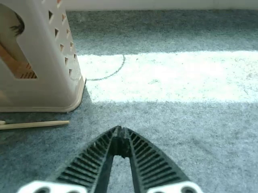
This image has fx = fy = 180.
**Question:** Depth to the basket at [44, 68], please. Report lengths in mm. Digits only.
**Answer:** 170

**Question:** How far back from the lens is the surface at [205, 11] in mm? Digits only.
**Answer:** 397

**Question:** Compute the depth of the surface at [119, 123] in camera coordinates. Report lengths in mm. Digits only.
**Answer:** 214

**Question:** I want to know how far the surface at [64, 38] is from the camera. Report lengths in mm. Digits only.
**Answer:** 179

**Question:** distance from camera to the surface at [227, 148] in mm? Digits only.
**Answer:** 198

**Question:** Compared with the surface at [236, 46], is the surface at [109, 80] closer to the camera? (Y/N)
**Answer:** Y.

